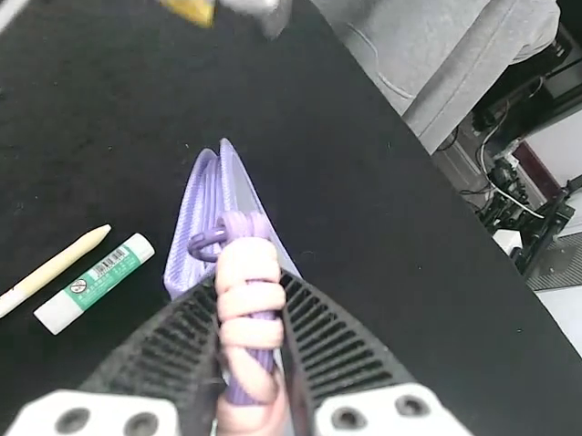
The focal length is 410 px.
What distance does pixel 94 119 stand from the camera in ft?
1.068

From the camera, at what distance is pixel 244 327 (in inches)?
3.99

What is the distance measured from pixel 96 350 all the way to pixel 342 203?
0.774ft

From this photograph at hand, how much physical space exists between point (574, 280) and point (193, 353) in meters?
1.304

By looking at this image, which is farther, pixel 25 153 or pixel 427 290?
pixel 427 290

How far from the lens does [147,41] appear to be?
367 mm

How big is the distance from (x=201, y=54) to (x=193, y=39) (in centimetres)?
1.6

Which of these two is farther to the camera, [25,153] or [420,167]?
[420,167]

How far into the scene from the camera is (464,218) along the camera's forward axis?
1.459ft

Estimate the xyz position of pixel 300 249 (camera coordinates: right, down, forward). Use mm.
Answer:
(8, 27, 358)

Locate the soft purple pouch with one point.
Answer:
(203, 219)

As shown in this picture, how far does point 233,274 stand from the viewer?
10.9 cm

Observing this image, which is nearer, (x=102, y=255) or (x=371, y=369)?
(x=371, y=369)

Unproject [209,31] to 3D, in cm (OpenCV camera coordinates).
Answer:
(-7.9, -18.0, 39.7)

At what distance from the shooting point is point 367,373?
0.283ft

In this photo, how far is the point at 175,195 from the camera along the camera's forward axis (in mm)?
331

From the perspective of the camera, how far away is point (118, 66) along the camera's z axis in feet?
1.143

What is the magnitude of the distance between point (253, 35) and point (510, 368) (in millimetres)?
415
